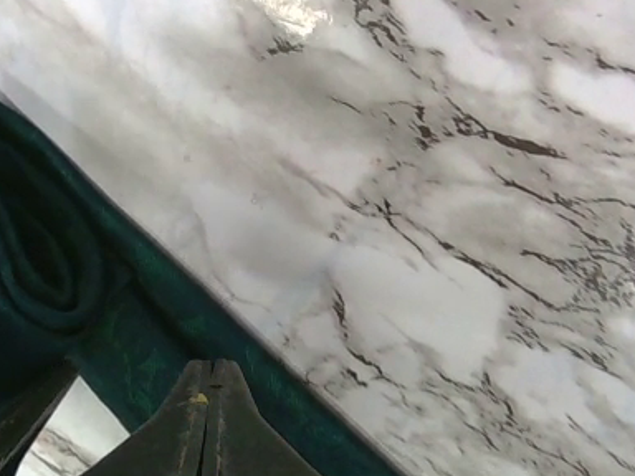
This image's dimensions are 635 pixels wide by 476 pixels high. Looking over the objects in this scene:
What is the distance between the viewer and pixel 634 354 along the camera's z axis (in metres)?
0.141

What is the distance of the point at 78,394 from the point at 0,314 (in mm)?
79

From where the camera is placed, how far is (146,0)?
0.479ft

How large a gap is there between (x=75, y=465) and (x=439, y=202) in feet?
0.628

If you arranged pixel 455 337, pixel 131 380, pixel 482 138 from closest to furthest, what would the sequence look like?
pixel 482 138, pixel 455 337, pixel 131 380

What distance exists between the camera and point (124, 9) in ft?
0.488

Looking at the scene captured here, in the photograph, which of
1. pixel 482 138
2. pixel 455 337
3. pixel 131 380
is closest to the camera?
pixel 482 138

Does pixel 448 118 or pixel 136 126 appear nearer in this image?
pixel 448 118

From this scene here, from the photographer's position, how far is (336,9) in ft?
0.433

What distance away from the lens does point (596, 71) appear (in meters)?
0.121

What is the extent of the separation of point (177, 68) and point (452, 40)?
0.062 metres

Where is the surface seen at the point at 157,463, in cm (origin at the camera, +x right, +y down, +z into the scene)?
(-2.1, 3.0, 8.3)

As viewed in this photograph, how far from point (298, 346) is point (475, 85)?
0.267 ft

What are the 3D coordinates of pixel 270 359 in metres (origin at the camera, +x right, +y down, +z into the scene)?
(-0.013, 0.034, 0.179)

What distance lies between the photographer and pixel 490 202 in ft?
0.453

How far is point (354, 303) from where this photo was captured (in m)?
0.162

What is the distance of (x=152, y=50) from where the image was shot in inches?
5.94

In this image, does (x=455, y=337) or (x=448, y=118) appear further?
(x=455, y=337)

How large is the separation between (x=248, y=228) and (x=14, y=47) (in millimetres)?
78

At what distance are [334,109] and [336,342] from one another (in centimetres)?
6.1

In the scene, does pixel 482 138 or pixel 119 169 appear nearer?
pixel 482 138

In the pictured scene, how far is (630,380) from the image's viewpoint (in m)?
0.144

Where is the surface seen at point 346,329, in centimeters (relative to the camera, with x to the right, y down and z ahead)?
(0.7, 2.3, 16.6)
